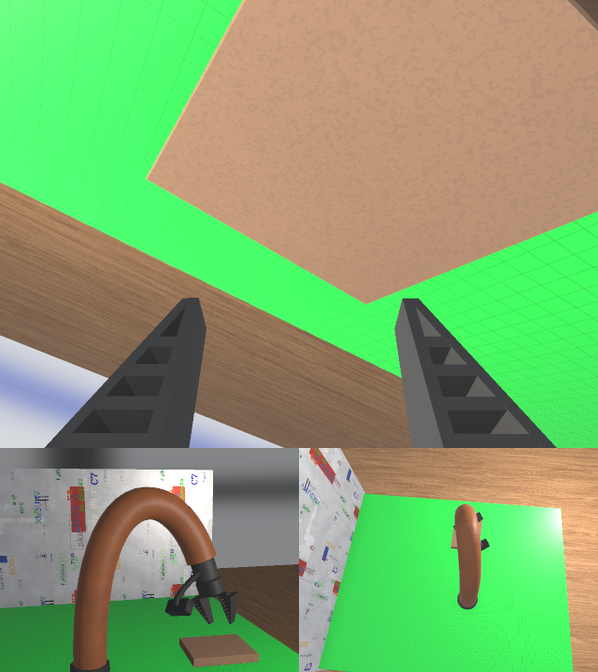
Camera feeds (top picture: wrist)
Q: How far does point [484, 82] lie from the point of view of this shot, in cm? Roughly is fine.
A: Approximately 12 centimetres.
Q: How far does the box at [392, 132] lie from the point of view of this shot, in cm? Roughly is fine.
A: Approximately 15 centimetres.
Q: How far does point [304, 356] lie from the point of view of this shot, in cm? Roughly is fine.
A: Approximately 230 centimetres.
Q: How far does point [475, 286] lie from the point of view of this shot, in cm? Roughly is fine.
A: Approximately 24 centimetres.
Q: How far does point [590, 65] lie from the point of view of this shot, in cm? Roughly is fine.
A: Approximately 11 centimetres.
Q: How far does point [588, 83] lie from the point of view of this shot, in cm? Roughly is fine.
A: Approximately 12 centimetres.
